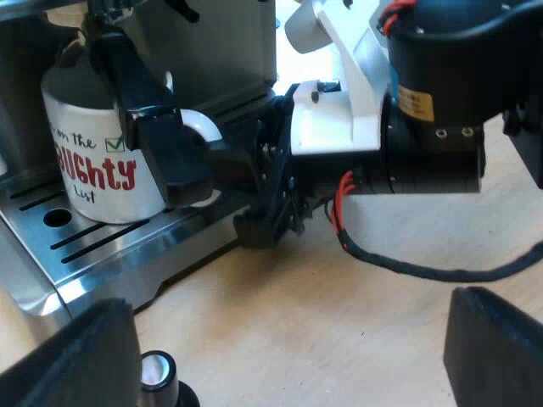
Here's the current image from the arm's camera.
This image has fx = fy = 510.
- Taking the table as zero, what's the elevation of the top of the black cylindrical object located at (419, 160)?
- 184 millimetres.
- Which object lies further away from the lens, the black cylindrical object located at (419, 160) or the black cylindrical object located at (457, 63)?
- The black cylindrical object located at (419, 160).
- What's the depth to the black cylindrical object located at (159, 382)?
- 277 millimetres.
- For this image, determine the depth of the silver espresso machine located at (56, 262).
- 341 millimetres.
